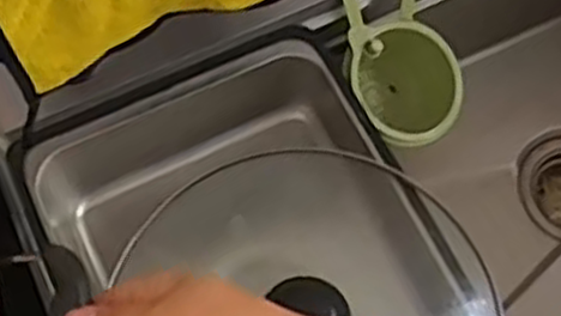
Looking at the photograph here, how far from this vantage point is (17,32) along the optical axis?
0.468 metres

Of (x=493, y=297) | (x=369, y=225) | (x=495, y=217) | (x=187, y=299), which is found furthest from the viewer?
(x=495, y=217)

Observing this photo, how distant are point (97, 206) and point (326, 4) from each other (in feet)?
0.795

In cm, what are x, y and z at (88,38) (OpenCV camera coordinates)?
(-10.8, -6.7, 50.1)

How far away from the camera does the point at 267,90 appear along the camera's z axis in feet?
2.390

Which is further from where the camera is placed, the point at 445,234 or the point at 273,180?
the point at 273,180

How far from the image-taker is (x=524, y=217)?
0.849m

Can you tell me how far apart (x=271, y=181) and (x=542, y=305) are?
1.224ft

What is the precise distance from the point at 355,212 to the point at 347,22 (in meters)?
0.152

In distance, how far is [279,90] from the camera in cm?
72.9

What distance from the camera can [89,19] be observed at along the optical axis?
489 mm

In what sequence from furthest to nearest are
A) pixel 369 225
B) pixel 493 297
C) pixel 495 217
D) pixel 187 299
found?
1. pixel 495 217
2. pixel 369 225
3. pixel 493 297
4. pixel 187 299

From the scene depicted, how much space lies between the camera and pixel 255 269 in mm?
678

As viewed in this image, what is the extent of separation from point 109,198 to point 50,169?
57mm

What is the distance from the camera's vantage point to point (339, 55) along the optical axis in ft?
2.285

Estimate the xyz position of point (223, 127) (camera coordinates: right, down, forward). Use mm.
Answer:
(-47, -25, 738)

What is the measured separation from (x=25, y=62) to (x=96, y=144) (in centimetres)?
21.8

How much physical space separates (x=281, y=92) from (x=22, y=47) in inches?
11.33

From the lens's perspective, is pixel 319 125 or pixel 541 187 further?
pixel 541 187

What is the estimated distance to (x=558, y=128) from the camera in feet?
2.858

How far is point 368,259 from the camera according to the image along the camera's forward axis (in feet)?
2.205

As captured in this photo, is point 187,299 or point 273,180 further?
point 273,180

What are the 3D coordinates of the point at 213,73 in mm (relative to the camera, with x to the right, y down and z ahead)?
(-51, -65, 680)
